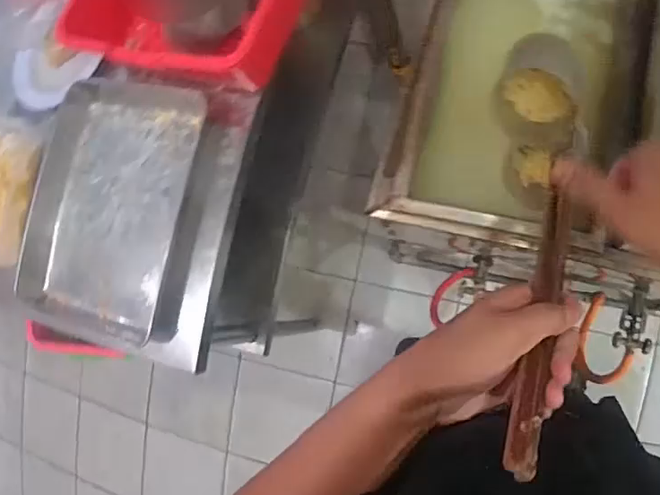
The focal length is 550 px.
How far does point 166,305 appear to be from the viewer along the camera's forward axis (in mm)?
771

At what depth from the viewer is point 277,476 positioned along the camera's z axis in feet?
1.294

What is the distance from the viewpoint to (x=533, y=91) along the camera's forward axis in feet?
1.981

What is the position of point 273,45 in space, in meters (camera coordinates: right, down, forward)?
(-0.092, -0.287, 0.756)

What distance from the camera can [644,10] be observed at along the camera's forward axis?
0.698 m

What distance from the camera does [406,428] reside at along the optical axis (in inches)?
14.47

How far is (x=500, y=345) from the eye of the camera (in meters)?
0.353

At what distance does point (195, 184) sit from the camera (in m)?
0.790

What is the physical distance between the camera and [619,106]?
691 millimetres

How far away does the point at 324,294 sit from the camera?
1.608 m
